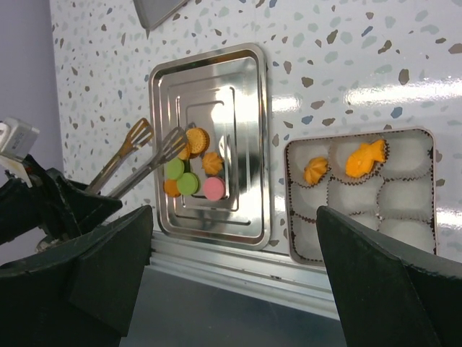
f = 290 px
(1) Would lifting the orange fish-shaped cookie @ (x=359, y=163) straight up in the picture leave it on the left side of the image?
a: yes
b: no
Solution: b: no
(2) If an object sitting exactly at the photo's centre swapped places with the orange fish-shaped cookie, which way would that object move, left or right?
a: left
b: right
Solution: b: right
